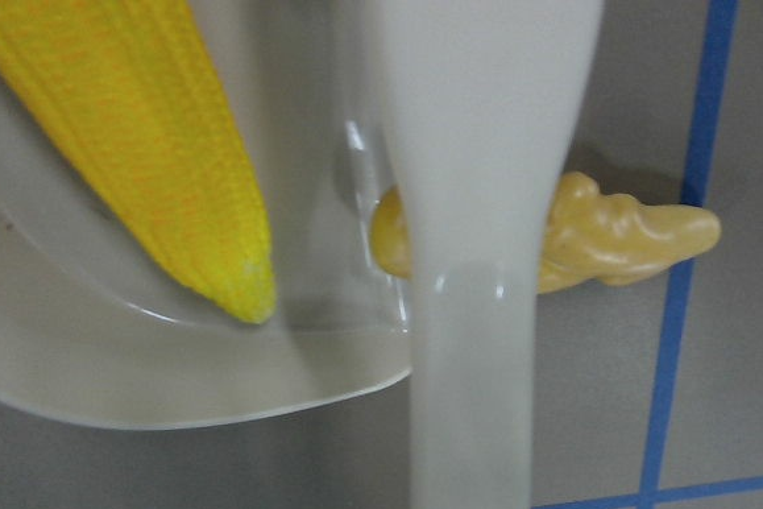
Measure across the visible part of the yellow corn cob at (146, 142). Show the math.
Physical size ≈ 4.7 cm
Opposite edges: (91, 186), (220, 86)
Apparent size = √((220 − 91)² + (186 − 86)²) = 163 px
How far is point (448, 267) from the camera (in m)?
0.112
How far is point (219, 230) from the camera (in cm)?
19.1
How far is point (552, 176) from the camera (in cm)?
11.4
